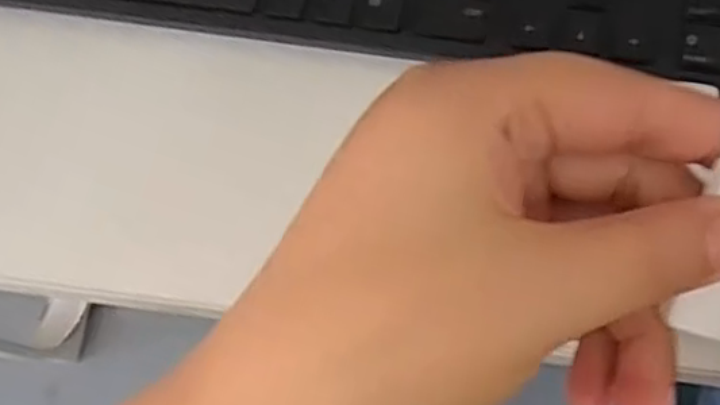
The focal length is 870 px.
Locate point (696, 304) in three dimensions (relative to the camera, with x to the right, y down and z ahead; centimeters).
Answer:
(7.6, 2.3, 19.3)

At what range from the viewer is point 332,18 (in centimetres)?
33.0

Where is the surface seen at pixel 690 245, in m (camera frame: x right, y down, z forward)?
(0.068, 0.009, 0.176)

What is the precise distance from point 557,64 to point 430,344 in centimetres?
6.5

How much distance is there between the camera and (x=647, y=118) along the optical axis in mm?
185

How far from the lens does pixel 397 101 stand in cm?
18.3

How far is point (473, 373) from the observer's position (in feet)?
0.576

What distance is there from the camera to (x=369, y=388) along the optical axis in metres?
0.174

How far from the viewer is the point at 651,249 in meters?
0.175

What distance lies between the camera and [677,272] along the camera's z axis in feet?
0.577

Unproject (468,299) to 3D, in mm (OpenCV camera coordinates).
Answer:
(21, 19, 172)

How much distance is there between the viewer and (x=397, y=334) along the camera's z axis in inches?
6.72

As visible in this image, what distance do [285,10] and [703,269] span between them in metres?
0.207

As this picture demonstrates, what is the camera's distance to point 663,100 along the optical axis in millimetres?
184
